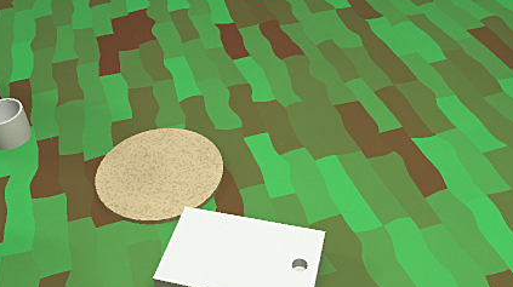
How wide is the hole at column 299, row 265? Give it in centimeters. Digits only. 0.9
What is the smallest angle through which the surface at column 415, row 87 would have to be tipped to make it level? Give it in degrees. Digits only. 0
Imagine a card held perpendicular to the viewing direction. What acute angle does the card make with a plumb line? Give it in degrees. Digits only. 43
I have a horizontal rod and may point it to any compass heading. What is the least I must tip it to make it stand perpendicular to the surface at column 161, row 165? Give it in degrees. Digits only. 90
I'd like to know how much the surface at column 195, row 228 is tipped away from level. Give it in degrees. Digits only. 0
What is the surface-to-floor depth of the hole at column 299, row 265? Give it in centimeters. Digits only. 0.7
